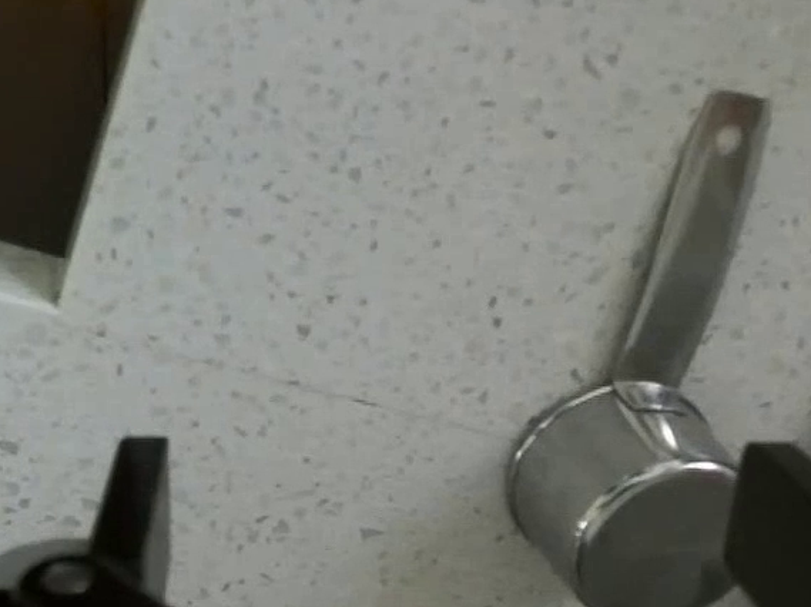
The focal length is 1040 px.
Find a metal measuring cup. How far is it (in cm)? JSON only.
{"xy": [622, 472], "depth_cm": 23.8}
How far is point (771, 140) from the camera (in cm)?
23.7
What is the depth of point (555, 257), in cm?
24.1
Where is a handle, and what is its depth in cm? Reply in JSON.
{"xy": [717, 165], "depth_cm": 23.3}
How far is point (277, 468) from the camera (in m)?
0.255
